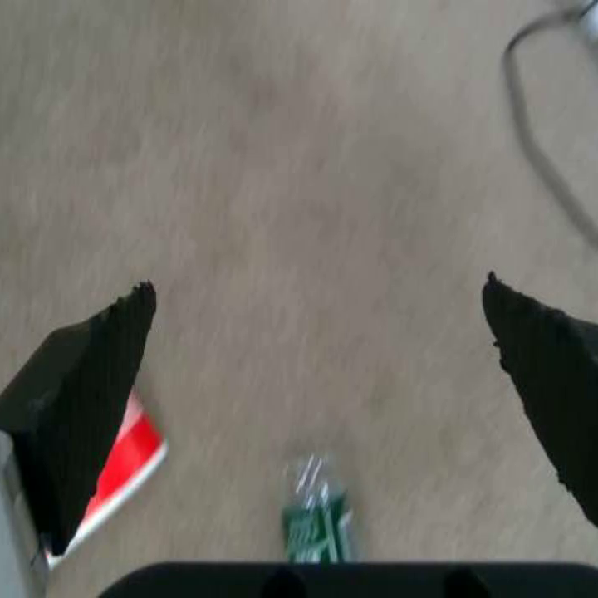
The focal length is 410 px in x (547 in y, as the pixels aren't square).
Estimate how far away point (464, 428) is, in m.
0.42
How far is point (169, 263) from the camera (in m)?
0.40
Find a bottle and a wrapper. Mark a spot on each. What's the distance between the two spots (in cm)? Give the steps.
Bottle: at (317, 519), depth ≈ 30.8 cm
Wrapper: at (126, 460), depth ≈ 32.8 cm
Gap in the image plane ≈ 15.6 cm
Depth gap = 32.8 - 30.8 = 2.0 cm
Straight-line distance = √(gap in the image plane² + depth gap²) = √(15.6² + 2.0²) = 15.7 cm
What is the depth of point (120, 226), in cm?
39.9
